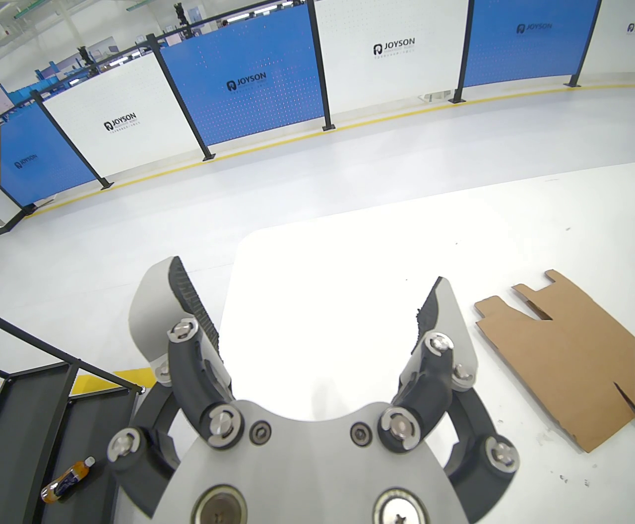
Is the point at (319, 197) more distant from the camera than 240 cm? no
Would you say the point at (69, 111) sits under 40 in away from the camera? no
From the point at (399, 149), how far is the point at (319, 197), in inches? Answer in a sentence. From the point at (399, 149) to the point at (319, 197) it is 36.3 in.
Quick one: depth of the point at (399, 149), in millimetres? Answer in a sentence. Relative to the camera, the point at (399, 149) sits at a depth of 2057 mm.
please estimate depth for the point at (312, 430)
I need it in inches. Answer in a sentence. The point at (312, 430) appears at a camera distance of 2.4 in.
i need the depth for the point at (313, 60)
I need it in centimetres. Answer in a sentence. The distance between the lens and the point at (313, 60) is 209.5 cm.
